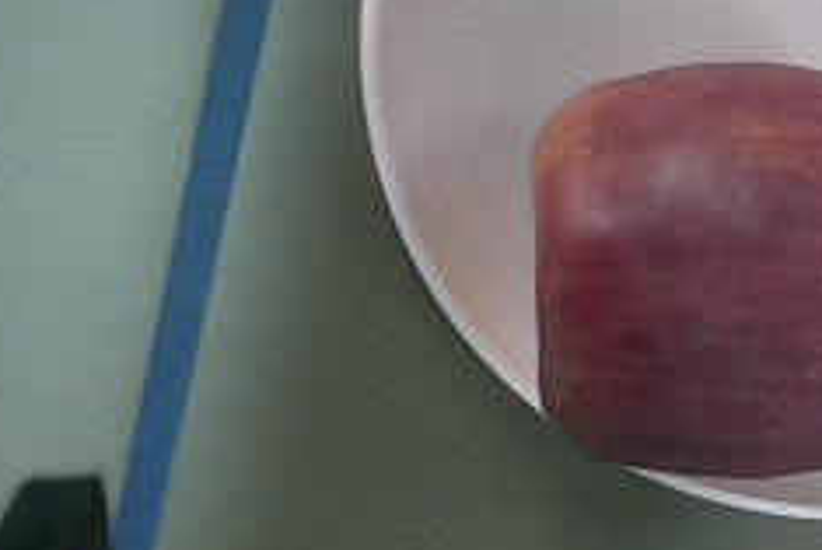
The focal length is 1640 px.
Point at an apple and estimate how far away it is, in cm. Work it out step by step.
Pixel: (718, 197)
Opposite edges: (722, 64), (722, 474)
Span in the image = 474 - 64 = 410 px
True span: about 7.0 cm
Depth = focal length * true span / span in the image = 1640 * 7.0 / 410 = 28.0 cm
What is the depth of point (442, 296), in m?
0.317
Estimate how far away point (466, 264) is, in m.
0.322
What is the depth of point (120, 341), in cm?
35.6
